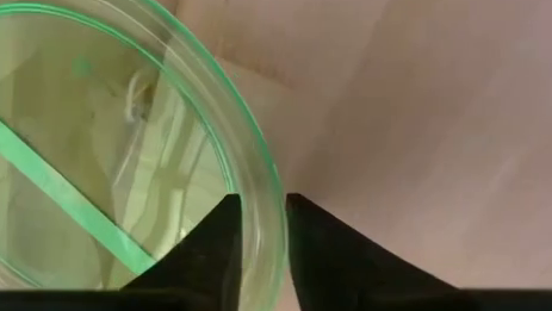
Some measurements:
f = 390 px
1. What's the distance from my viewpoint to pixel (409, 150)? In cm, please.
Around 10.1 cm
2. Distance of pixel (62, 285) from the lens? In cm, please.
Around 14.6 cm
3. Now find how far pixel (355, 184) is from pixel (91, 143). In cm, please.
Around 7.9 cm
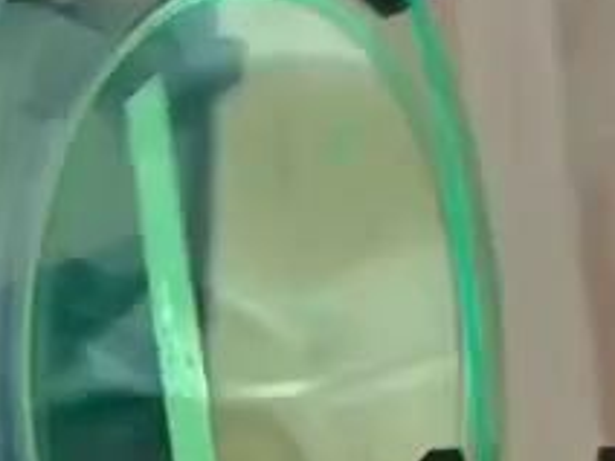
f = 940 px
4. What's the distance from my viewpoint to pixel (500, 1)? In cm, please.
Around 42.1 cm
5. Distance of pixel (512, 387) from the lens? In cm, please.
Around 35.4 cm
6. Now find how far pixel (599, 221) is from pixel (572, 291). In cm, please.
Around 2.9 cm
